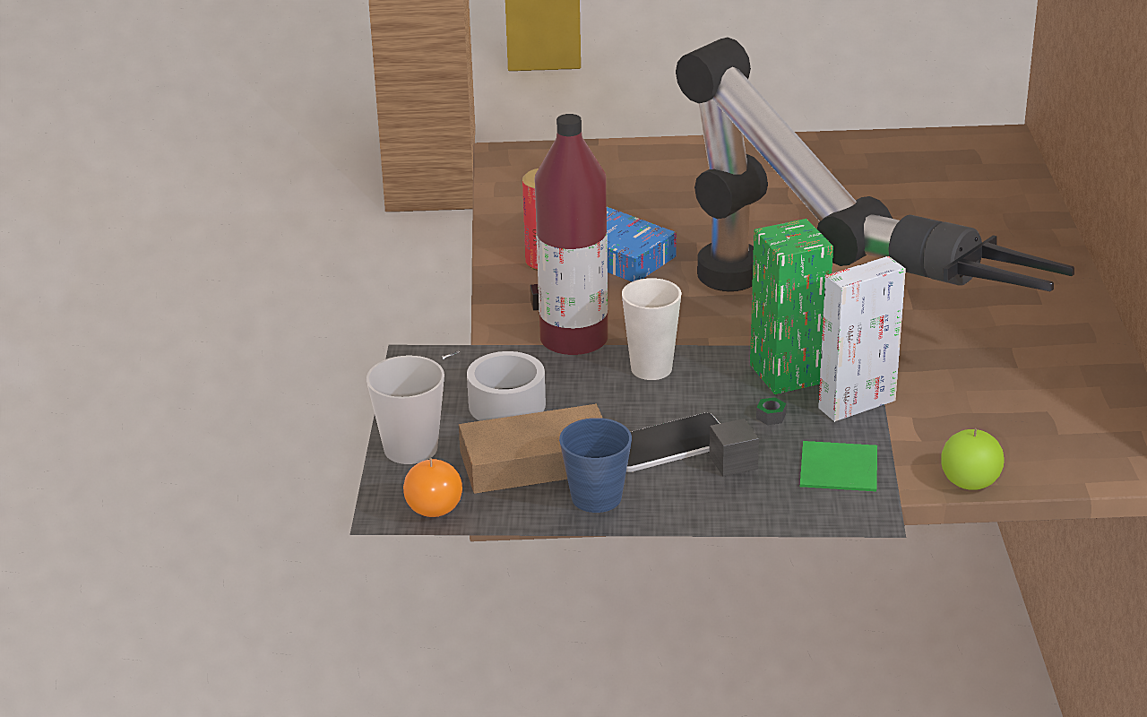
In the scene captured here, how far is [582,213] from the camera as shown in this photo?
2.560 metres

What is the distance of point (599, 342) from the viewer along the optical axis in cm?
267.6

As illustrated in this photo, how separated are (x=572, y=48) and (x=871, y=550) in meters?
1.941

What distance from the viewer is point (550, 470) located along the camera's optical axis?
7.968ft

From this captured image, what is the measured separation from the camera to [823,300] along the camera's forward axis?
99.71 inches

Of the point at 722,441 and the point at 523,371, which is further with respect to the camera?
the point at 523,371

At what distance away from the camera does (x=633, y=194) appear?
302.7 centimetres

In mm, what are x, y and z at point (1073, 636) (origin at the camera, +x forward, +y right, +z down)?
(3020, 720, 401)

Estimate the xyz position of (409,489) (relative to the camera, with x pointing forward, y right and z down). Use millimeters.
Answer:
(2359, -185, 148)

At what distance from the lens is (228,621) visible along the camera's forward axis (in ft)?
10.891

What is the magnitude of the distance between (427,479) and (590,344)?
0.396 meters

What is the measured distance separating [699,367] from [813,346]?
6.15 inches

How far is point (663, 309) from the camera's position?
255.0 cm

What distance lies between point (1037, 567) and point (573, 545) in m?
0.753

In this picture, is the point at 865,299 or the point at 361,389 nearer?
the point at 865,299

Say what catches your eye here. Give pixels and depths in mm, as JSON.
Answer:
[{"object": "nut", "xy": [771, 410], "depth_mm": 2522}, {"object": "box", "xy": [518, 448], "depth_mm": 2426}]

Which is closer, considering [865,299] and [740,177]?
[865,299]

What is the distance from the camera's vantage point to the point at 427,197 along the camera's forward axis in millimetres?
4424
